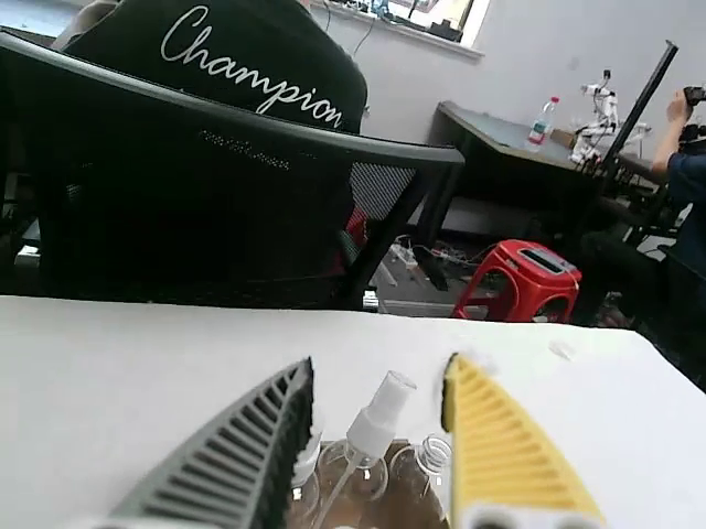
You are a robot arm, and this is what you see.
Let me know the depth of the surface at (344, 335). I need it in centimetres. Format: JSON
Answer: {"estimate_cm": 43.5}
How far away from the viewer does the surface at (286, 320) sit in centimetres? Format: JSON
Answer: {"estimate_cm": 43.0}
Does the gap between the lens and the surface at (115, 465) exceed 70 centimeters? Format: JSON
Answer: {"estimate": false}
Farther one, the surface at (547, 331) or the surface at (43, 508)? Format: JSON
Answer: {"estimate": "surface at (547, 331)"}
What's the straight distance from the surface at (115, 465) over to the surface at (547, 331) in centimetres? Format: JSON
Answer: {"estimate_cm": 43.5}
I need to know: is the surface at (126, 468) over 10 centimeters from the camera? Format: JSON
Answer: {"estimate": true}
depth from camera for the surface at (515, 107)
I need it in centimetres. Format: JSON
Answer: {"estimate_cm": 226.6}
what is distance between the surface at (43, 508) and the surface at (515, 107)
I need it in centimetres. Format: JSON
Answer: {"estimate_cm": 235.3}
